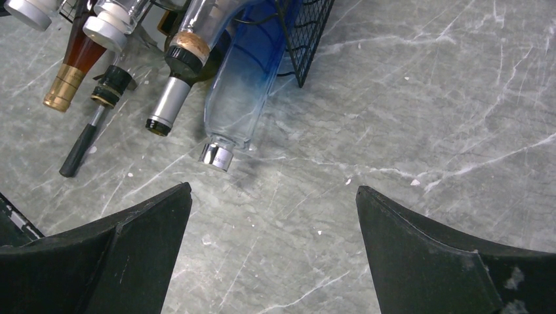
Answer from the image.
Would turning the camera left reduce the error in centring the black handle?
Yes.
Scanning this photo from top to bottom, which do you reach first, the black handle or the bottle near x=84, y=50?
The bottle.
If you slide a card upward over the picture from the bottom, which of the bottle near x=84, y=50 or the black handle disappears sooner?
The black handle.
To separate the black handle from the gripper, is it good advice to move the black handle toward the camera image's left?
Yes.
